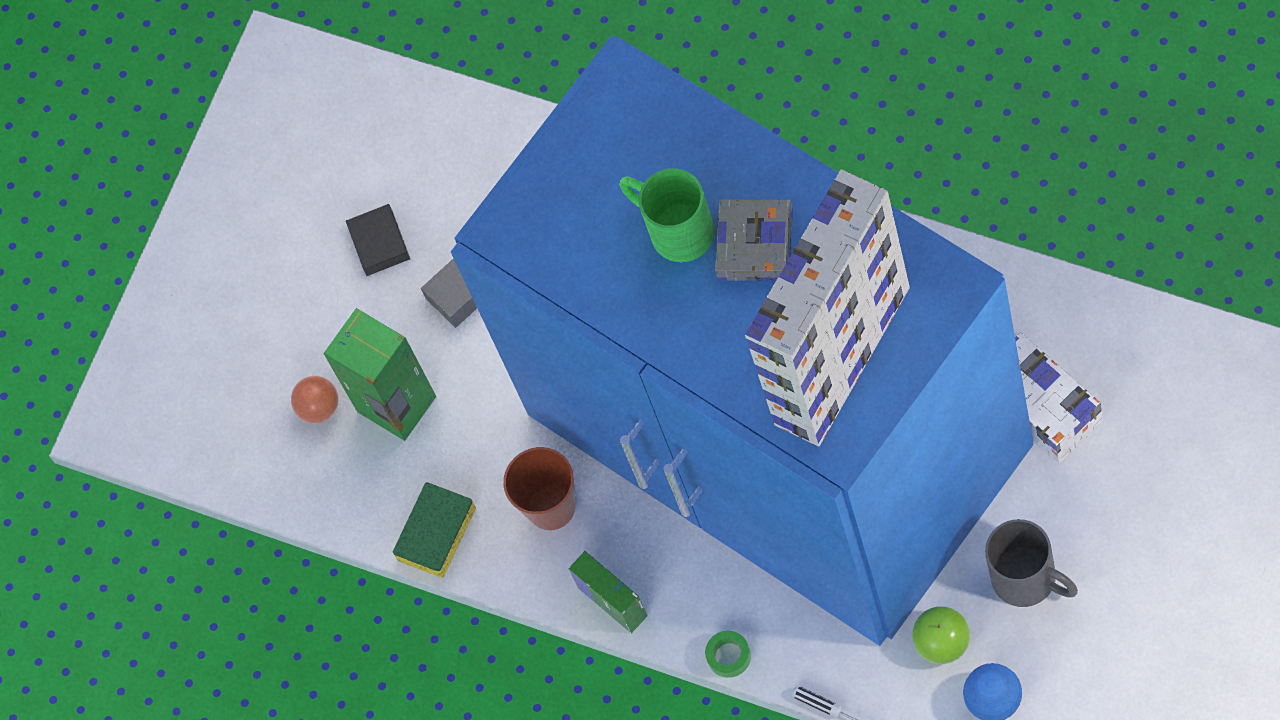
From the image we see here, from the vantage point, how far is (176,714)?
579.1 cm

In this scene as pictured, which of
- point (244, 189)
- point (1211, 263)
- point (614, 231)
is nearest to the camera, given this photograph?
point (614, 231)

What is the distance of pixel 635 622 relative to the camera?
506.0 cm

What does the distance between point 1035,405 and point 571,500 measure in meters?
0.547

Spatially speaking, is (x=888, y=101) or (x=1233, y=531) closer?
(x=1233, y=531)

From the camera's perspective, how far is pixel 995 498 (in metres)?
5.071

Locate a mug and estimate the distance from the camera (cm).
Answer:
(1024, 564), 503.3 cm

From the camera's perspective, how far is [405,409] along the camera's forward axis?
5.153 m

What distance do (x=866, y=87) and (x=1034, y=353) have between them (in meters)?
0.996

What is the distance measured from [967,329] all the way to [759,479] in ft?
0.934

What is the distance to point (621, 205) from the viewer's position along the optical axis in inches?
185.65

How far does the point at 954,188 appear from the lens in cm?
590.5

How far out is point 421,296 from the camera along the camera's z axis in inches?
207.42

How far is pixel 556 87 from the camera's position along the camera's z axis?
238.00 inches

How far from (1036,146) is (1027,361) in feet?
2.960

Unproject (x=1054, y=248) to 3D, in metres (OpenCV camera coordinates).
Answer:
(0.553, -0.149, 5.852)

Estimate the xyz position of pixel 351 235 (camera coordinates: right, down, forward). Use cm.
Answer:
(-34.8, -15.0, 528.6)

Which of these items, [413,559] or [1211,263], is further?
[1211,263]
